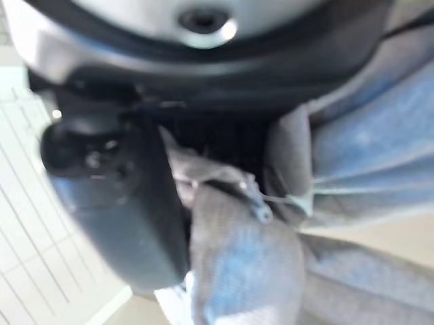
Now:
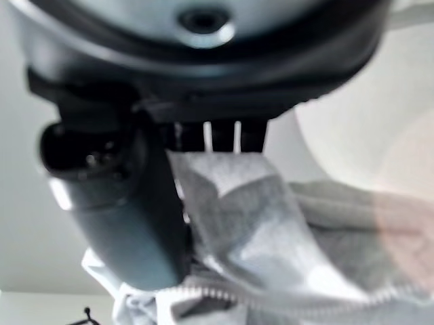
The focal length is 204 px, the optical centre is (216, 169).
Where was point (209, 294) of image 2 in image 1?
out of view
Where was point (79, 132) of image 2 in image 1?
on the gripper
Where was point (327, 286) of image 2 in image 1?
out of view
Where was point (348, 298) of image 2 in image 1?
out of view
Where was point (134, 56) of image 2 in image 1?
on the gripper
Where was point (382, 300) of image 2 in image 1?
out of view
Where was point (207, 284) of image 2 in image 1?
out of view
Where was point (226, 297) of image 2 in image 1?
out of view
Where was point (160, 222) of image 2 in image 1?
on the gripper
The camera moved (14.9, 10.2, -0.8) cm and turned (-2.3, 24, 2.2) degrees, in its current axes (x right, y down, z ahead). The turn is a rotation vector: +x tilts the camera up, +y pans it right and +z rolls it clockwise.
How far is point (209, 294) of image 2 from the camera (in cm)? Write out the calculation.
In image 1: out of view, so can't triangulate
Depth by eye ≈ 10.1 cm
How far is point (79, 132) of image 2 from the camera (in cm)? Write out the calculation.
In image 1: it moves with the camera, so can't triangulate
Depth by eye ≈ 5.7 cm
